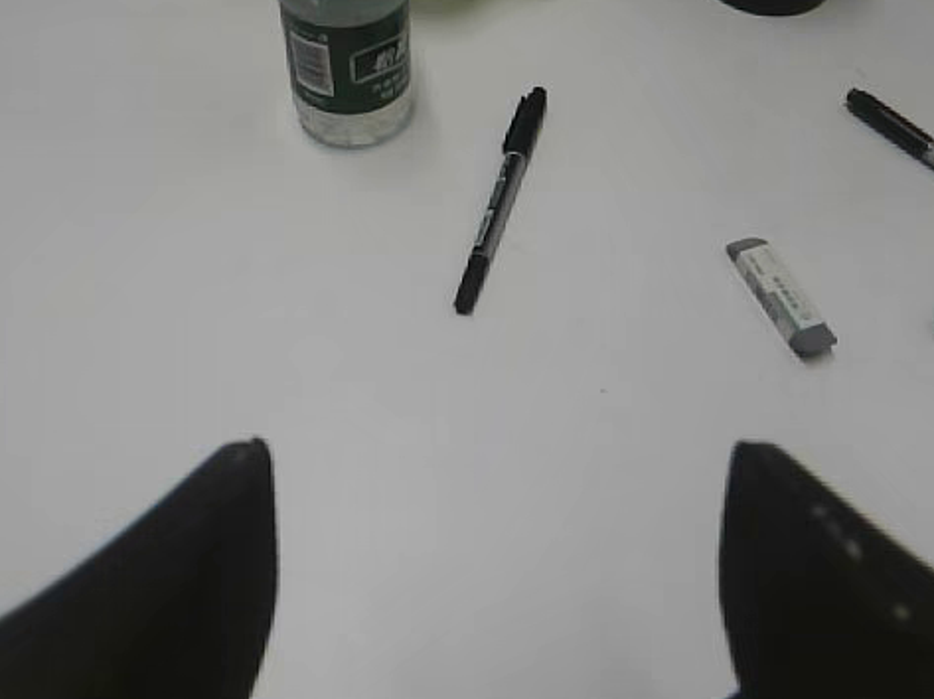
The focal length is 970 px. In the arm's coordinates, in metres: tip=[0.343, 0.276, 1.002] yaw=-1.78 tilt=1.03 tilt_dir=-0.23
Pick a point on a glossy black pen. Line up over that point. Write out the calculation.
Glossy black pen: at (524, 129)
Where the gripper would land: below the picture
Gap right in the picture ≈ 0.029 m
Gap up in the picture ≈ 0.291 m
Picture right, in the arm's axes = (cos(yaw), sin(yaw)) = (cos(-1.78), sin(-1.78)) = (-0.208, -0.978)
Picture up, in the arm's axes = (-sin(yaw), cos(yaw)) = (0.978, -0.208)
Move = gap right × picture right + gap up × picture up = 0.029 × (-0.208, -0.978) + 0.291 × (0.978, -0.208) = (0.279, -0.089) m
Target = tip + move = (0.343, 0.276) + (0.279, -0.089) = (0.622, 0.187) m
Length of the move = √(0.279² + (-0.089)²) = 0.293 m
Already lined up (within 0.02 m)? 0.293 ≥ 0.02, so no
